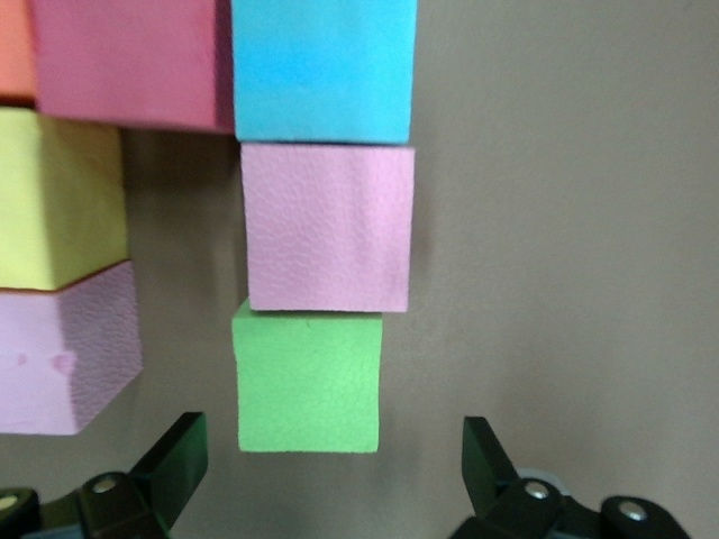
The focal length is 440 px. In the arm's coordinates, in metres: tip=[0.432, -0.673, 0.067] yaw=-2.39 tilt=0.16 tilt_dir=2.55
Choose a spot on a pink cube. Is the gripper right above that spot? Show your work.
Pink cube: at (124, 62)
Spot straight below the gripper: (336, 422)
Offset right in the picture ≈ -0.064 m
Offset up in the picture ≈ 0.135 m
Picture right, in the arm's axes = (cos(yaw), sin(yaw)) = (cos(-2.39), sin(-2.39)) = (-0.731, -0.683)
Picture up, in the arm's axes = (-sin(yaw), cos(yaw)) = (0.683, -0.731)
Move = offset right × picture right + offset up × picture up = -0.064 × (-0.731, -0.683) + 0.135 × (0.683, -0.731) = (0.139, -0.055) m
New position = tip + move = (0.432, -0.673) + (0.139, -0.055) = (0.571, -0.728) m
Length of the move = √(0.139² + (-0.055)²) = 0.149 m
Lined up (within 0.02 m)? 0.149 ≥ 0.02, so no
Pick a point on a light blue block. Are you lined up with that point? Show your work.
Light blue block: at (322, 66)
Spot straight below the gripper: (336, 422)
Offset right in the picture ≈ 0.000 m
Offset up in the picture ≈ 0.132 m
Picture right, in the arm's axes = (cos(yaw), sin(yaw)) = (cos(-2.39), sin(-2.39)) = (-0.731, -0.683)
Picture up, in the arm's axes = (-sin(yaw), cos(yaw)) = (0.683, -0.731)
Move = offset right × picture right + offset up × picture up = 0.000 × (-0.731, -0.683) + 0.132 × (0.683, -0.731) = (0.090, -0.096) m
New position = tip + move = (0.432, -0.673) + (0.090, -0.096) = (0.522, -0.769) m
Length of the move = √(0.090² + (-0.096)²) = 0.132 m
Lined up (within 0.02 m)? 0.132 ≥ 0.02, so no
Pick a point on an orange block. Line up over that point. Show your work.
Orange block: at (20, 39)
Spot straight below the gripper: (336, 422)
Offset right in the picture ≈ -0.094 m
Offset up in the picture ≈ 0.141 m
Picture right, in the arm's axes = (cos(yaw), sin(yaw)) = (cos(-2.39), sin(-2.39)) = (-0.731, -0.683)
Picture up, in the arm's axes = (-sin(yaw), cos(yaw)) = (0.683, -0.731)
Move = offset right × picture right + offset up × picture up = -0.094 × (-0.731, -0.683) + 0.141 × (0.683, -0.731) = (0.165, -0.039) m
New position = tip + move = (0.432, -0.673) + (0.165, -0.039) = (0.597, -0.712) m
Length of the move = √(0.165² + (-0.039)²) = 0.170 m
Lined up to begin with (within 0.02 m)? 0.170 ≥ 0.02, so no
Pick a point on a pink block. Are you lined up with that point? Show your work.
Pink block: at (71, 339)
Spot straight below the gripper: (336, 422)
Offset right in the picture ≈ -0.102 m
Offset up in the picture ≈ 0.037 m
Picture right, in the arm's axes = (cos(yaw), sin(yaw)) = (cos(-2.39), sin(-2.39)) = (-0.731, -0.683)
Picture up, in the arm's axes = (-sin(yaw), cos(yaw)) = (0.683, -0.731)
Move = offset right × picture right + offset up × picture up = -0.102 × (-0.731, -0.683) + 0.037 × (0.683, -0.731) = (0.100, 0.043) m
New position = tip + move = (0.432, -0.673) + (0.100, 0.043) = (0.532, -0.630) m
Length of the move = √(0.100² + 0.043²) = 0.109 m
Lined up (within 0.02 m)? 0.109 ≥ 0.02, so no
